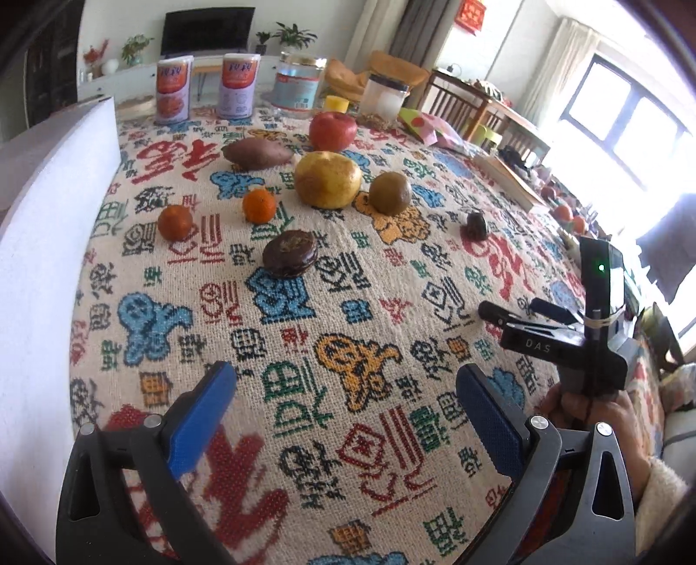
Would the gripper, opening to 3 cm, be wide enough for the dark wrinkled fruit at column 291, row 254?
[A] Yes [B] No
B
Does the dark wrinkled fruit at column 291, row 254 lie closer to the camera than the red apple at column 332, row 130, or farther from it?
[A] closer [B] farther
A
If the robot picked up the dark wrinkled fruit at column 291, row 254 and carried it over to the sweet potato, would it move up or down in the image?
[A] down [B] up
B
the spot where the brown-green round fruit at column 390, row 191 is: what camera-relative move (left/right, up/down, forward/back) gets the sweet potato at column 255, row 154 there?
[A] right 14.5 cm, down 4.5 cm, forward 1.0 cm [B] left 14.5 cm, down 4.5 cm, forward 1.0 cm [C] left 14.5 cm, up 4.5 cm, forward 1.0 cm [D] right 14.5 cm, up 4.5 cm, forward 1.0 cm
A
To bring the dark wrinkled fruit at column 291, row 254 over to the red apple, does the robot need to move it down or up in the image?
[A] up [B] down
A
